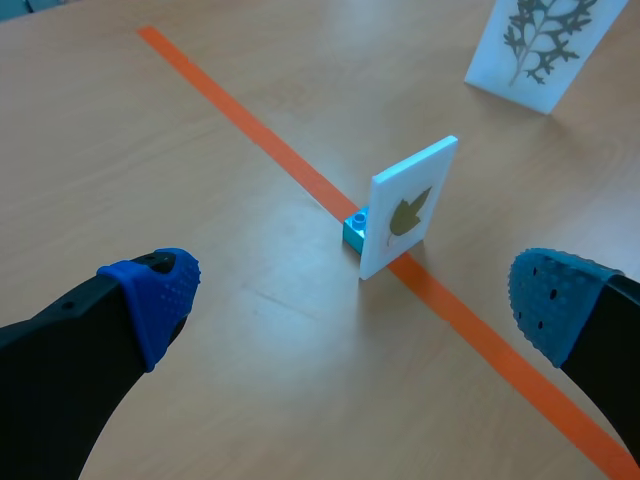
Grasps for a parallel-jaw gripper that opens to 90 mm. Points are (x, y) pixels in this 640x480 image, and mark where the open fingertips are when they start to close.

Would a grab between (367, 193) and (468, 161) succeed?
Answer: No

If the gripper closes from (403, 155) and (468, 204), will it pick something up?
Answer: Yes

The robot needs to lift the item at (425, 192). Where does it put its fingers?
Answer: [[354, 217], [459, 179]]

